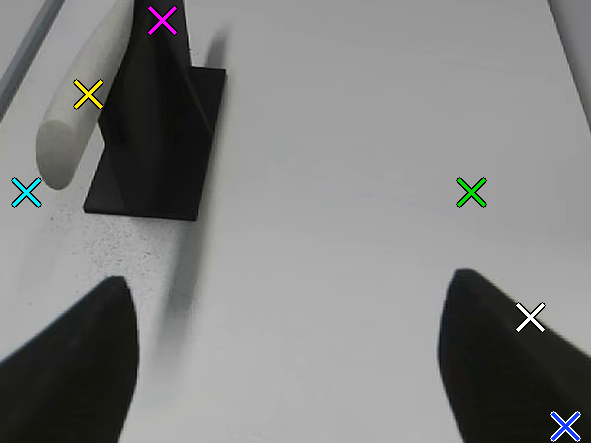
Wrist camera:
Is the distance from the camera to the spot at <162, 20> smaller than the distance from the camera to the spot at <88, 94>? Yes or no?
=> no
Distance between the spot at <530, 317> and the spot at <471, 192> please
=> approximately 35.6 cm
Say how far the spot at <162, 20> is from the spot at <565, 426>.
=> approximately 35.8 cm
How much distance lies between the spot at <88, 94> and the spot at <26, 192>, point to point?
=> approximately 17.7 cm
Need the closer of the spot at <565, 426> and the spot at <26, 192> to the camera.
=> the spot at <565, 426>
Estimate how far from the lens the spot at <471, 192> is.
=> approximately 44.0 cm
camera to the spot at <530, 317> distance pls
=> approximately 9.8 cm
